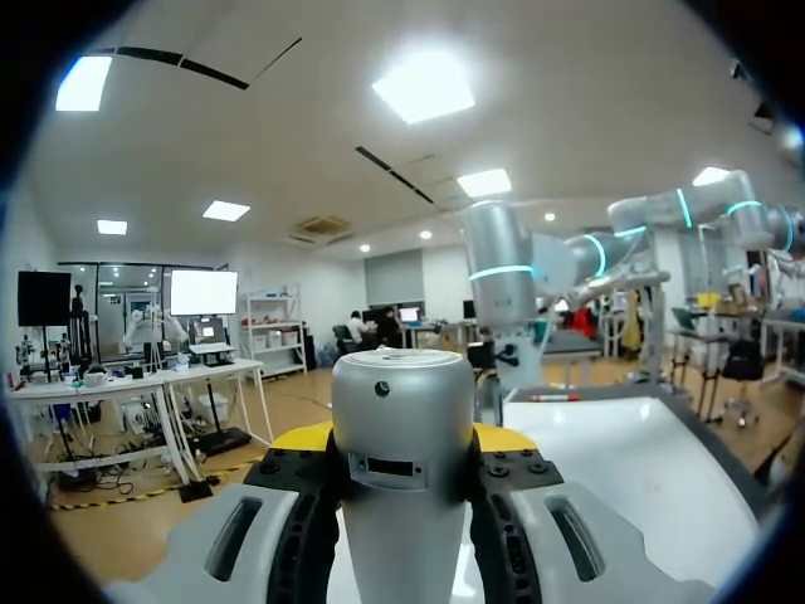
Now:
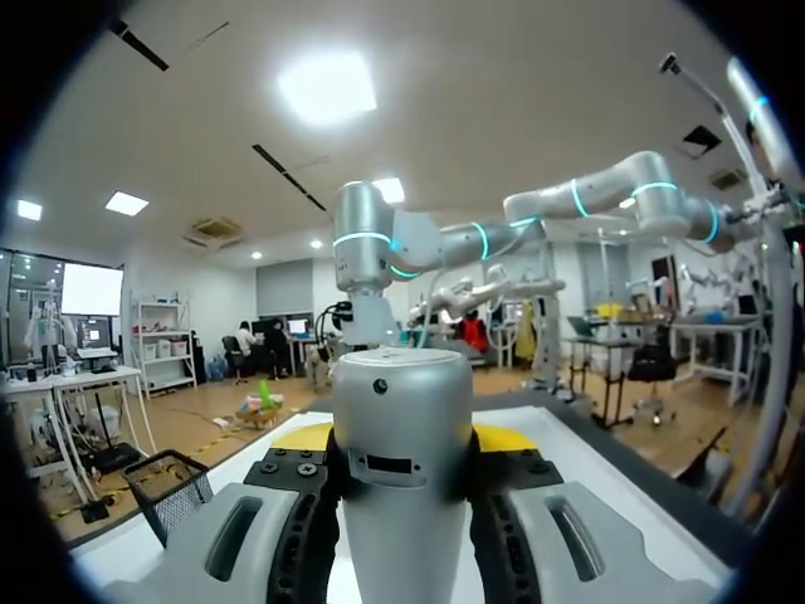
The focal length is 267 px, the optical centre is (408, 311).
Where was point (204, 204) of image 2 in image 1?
[310, 204]
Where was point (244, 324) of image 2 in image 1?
[355, 313]
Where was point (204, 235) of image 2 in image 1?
[310, 233]
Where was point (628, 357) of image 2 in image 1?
[723, 353]
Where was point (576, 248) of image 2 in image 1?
[676, 232]
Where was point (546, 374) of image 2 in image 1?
[651, 366]
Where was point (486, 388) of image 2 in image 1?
[595, 379]
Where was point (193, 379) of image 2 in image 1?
[303, 366]
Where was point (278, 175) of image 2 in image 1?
[384, 173]
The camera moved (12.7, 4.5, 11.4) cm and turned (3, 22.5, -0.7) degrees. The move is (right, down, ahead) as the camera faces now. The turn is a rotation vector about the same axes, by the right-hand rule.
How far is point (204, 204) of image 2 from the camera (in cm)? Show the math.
Same point in image 1: (310, 204)
Lens distortion: too large to triangulate
Depth by eye ≈ 252.1 cm
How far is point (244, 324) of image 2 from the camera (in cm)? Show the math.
Same point in image 1: (355, 313)
Lens distortion: too large to triangulate
Depth by eye ≈ 502.1 cm
